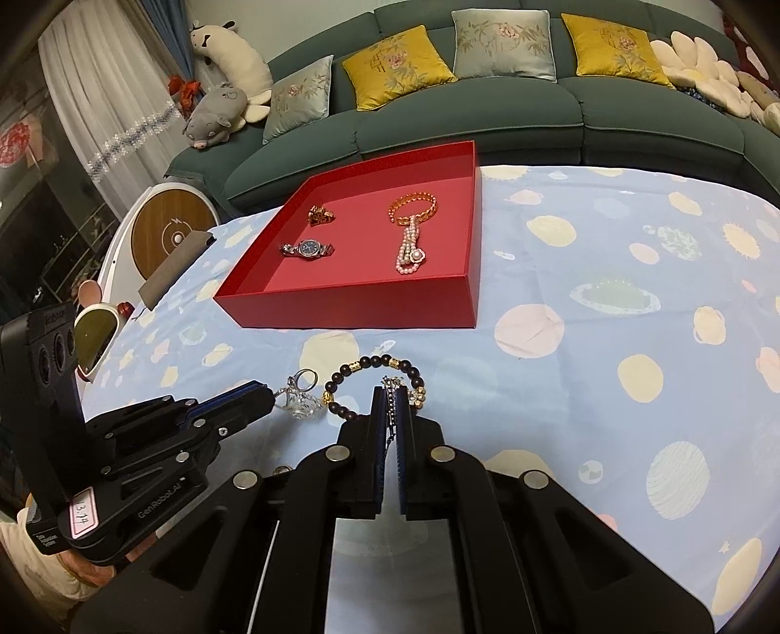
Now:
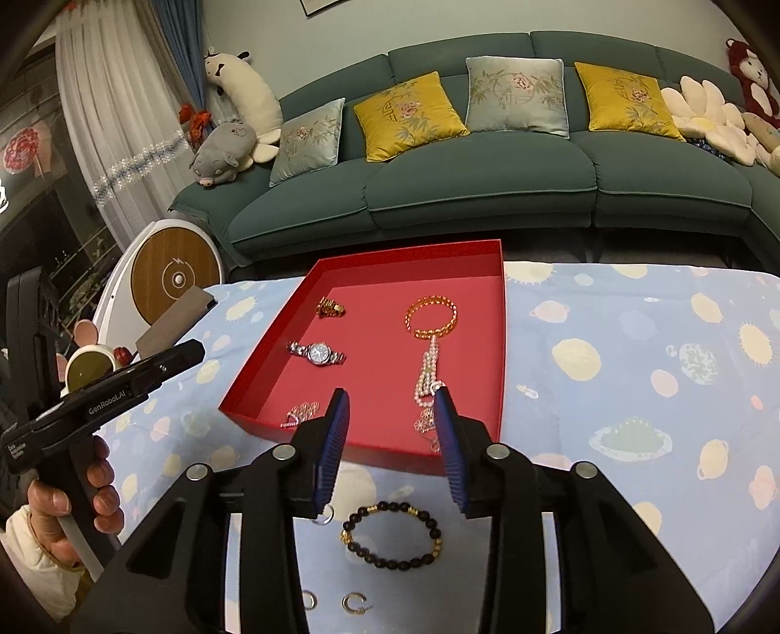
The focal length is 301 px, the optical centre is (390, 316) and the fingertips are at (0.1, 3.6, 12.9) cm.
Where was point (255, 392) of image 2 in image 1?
[250, 285]
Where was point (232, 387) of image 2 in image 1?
[227, 279]
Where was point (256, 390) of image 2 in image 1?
[251, 283]
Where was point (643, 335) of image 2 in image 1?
[618, 215]
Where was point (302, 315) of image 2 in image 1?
[294, 223]
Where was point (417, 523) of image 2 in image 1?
[399, 374]
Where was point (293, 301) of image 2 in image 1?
[285, 211]
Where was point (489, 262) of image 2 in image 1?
[464, 162]
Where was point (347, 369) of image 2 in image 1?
[336, 256]
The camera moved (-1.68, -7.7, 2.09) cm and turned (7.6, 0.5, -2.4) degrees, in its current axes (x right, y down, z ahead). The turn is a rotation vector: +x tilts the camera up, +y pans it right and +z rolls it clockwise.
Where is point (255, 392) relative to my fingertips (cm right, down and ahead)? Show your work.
In image 1: (250, 285)
Lens distortion: too large to triangulate
Depth ≈ 28.2 cm
Right of the camera ≈ -14.0 cm
Down from the camera ≈ 7.9 cm
Offset = (right, down, depth) - fingertips = (-14.0, 7.9, 28.2) - (0.1, 3.6, 12.9) = (-14.1, 4.3, 15.3) cm
Is that point where the fingertips would close? no
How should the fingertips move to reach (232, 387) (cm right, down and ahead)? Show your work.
In image 1: (227, 279)
Lens distortion: too large to triangulate
Depth ≈ 25.5 cm
Right of the camera ≈ -15.2 cm
Down from the camera ≈ 6.9 cm
Offset = (right, down, depth) - fingertips = (-15.2, 6.9, 25.5) - (0.1, 3.6, 12.9) = (-15.3, 3.3, 12.6) cm
Is that point where the fingertips would close? no
